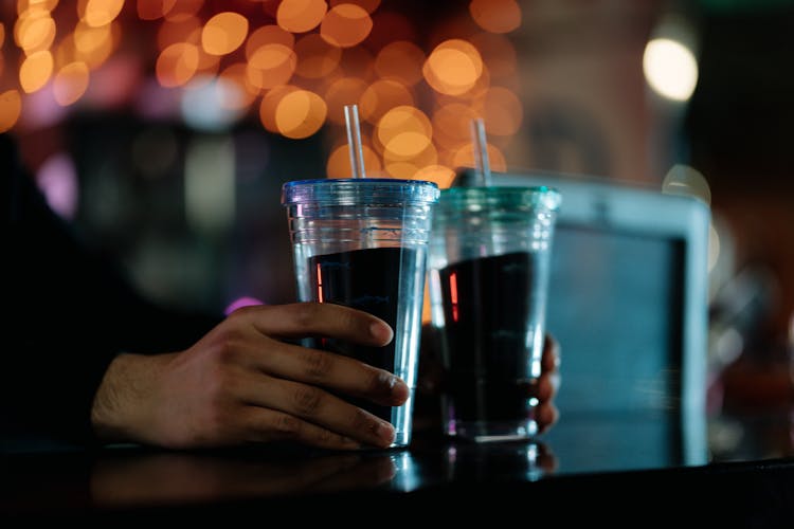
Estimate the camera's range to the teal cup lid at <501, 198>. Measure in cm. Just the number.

97.3

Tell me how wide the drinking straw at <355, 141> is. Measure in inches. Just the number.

0.3

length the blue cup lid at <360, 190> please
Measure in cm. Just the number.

10.0

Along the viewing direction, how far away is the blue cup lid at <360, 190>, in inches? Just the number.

34.5

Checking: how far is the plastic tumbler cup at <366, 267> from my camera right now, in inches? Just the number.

34.3

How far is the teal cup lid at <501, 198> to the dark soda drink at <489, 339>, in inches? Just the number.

3.9

